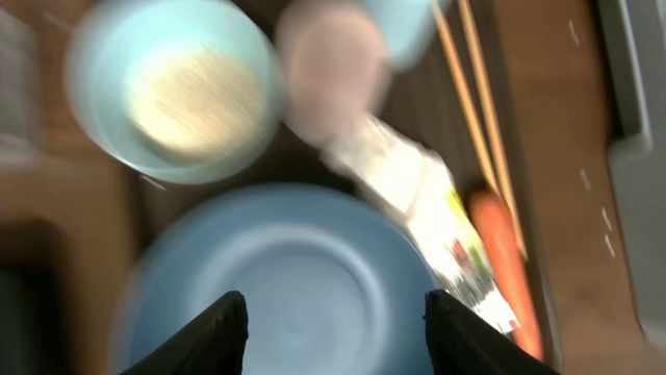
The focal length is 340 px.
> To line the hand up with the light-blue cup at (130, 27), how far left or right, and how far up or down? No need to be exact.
Jog 0.13m to the left and 0.07m up.
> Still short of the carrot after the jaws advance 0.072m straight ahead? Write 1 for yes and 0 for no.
1
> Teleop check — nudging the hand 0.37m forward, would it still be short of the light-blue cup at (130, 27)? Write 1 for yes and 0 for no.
0
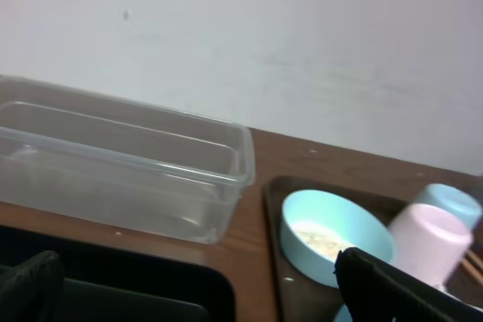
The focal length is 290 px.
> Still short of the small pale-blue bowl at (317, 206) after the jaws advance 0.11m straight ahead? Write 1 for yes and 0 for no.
1
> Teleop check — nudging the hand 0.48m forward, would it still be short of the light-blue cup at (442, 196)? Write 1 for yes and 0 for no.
0
